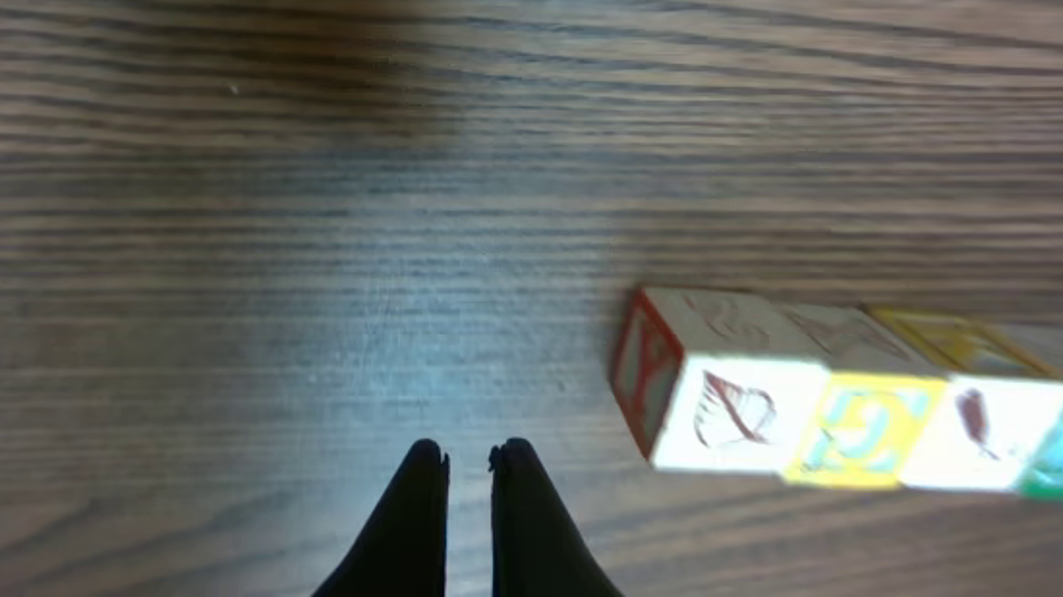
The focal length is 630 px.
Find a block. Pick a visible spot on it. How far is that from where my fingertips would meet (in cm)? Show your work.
Where the fingertips would meet: pixel (456, 472), depth ≈ 9.5 cm
Block: pixel (719, 373), depth ≈ 12.2 cm
Forward = object depth - fingertip depth = 12.2 - 9.5 = 2.7 cm
Right of the fingertips ≈ 5.1 cm
Down from the fingertips ≈ -1.0 cm
Total distance = √(forward² + right² + down²) = √(2.7² + 5.1² + (-1.0)²) = 5.9 cm
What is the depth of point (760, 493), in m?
0.18
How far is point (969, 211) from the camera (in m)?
0.15
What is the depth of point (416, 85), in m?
0.12
